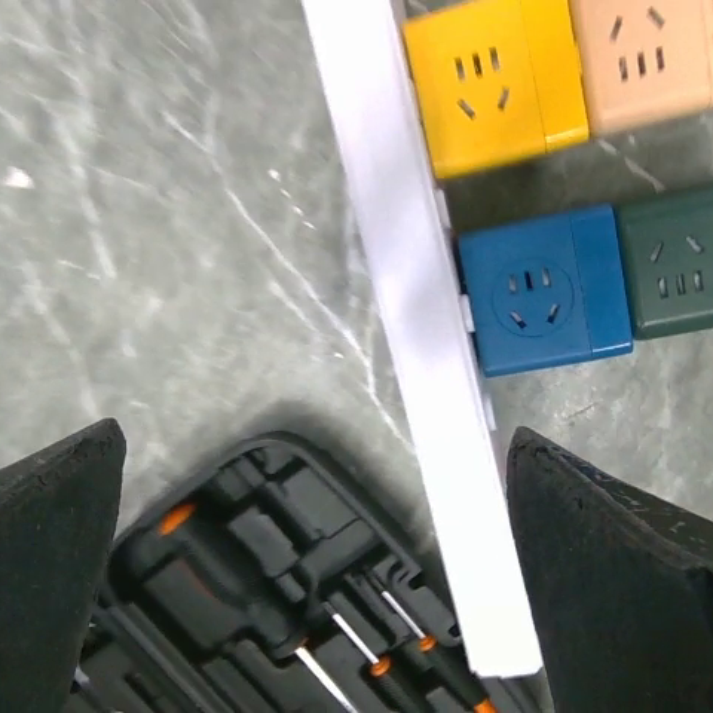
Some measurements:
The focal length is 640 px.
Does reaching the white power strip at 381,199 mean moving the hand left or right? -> right
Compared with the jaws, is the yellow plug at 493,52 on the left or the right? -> right
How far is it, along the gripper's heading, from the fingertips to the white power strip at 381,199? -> around 115 mm
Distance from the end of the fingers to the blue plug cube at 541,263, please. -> around 140 mm
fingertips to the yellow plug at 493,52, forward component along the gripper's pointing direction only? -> around 155 mm
